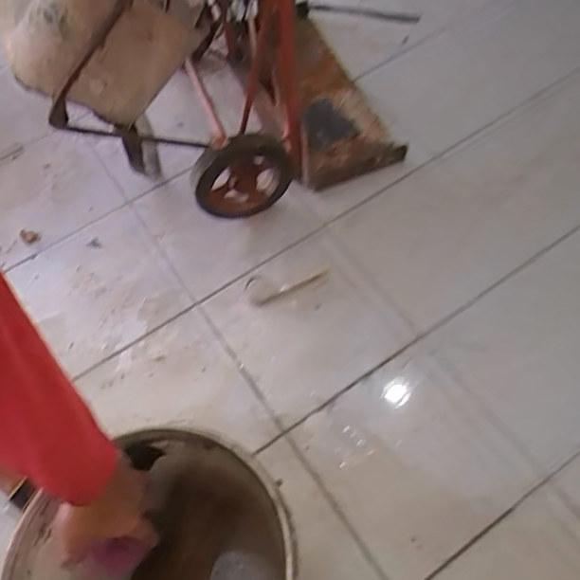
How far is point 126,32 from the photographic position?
79.8 cm

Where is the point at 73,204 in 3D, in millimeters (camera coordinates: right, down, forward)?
(-463, -184, 1171)

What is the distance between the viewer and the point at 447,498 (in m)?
0.873

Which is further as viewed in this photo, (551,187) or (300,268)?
(551,187)

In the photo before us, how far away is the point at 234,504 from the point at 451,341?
19.31 inches

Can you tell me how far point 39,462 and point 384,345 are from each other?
682 millimetres

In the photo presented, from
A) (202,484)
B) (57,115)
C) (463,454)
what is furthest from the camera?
(463,454)

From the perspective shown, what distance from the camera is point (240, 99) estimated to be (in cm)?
121.9

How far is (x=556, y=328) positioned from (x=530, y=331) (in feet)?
0.309

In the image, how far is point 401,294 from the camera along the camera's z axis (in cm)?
102.7

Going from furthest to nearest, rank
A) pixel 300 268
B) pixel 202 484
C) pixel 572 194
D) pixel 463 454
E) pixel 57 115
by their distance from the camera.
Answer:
pixel 572 194
pixel 300 268
pixel 463 454
pixel 57 115
pixel 202 484

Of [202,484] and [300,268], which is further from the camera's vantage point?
[300,268]

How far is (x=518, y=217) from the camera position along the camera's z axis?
123.2 centimetres

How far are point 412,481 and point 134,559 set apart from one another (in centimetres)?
46.7

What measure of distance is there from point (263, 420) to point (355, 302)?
28.3cm

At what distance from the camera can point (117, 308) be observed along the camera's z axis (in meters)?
1.033

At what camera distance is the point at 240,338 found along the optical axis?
1.008 metres

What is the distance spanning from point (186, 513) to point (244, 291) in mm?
447

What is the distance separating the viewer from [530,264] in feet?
3.693

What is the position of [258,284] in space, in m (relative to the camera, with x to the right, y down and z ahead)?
(-0.061, -0.010, 1.054)

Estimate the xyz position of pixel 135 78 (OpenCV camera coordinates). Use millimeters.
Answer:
(-240, -328, 848)

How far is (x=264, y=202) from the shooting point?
43.56 inches

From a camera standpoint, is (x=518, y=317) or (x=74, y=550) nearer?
(x=74, y=550)
